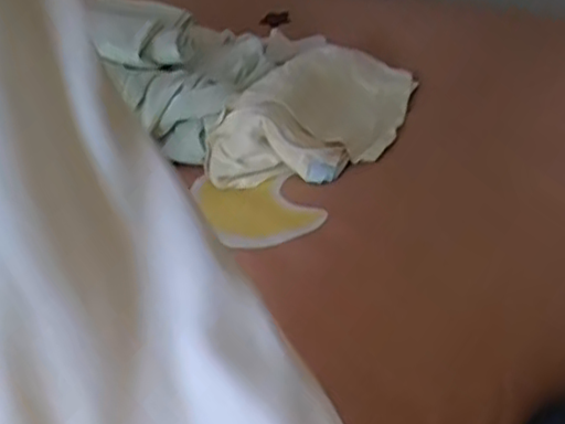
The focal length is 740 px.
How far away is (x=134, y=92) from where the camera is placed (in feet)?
2.446

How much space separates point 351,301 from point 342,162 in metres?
0.184

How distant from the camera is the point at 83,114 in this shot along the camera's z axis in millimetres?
307

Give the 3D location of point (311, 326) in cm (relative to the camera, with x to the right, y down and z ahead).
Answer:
(2.1, 8.3, 53.6)

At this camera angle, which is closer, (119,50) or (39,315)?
(39,315)

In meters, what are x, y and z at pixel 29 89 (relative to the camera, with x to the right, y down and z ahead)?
(-0.098, -0.047, 0.286)

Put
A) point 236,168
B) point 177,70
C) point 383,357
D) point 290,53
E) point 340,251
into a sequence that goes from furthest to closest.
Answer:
point 290,53 > point 177,70 > point 236,168 > point 340,251 > point 383,357

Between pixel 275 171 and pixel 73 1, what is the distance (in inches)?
16.59

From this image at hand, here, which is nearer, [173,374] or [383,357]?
[173,374]

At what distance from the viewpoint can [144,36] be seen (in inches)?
30.34

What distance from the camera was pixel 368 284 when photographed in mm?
555

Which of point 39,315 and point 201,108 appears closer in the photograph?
point 39,315

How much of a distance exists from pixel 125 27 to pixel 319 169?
27.1 centimetres

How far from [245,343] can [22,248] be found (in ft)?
0.363

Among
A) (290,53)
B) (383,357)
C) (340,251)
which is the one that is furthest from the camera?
(290,53)

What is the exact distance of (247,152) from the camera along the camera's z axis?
0.693 m

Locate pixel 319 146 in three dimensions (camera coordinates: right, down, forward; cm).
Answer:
(3.5, -6.1, 68.7)

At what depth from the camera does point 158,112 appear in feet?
2.369

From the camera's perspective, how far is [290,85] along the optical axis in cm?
71.2

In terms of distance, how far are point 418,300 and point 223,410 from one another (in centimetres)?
24.5

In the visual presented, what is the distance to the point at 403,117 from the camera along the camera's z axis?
2.477 feet

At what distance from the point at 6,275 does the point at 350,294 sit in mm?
308

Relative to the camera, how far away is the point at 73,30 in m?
0.292
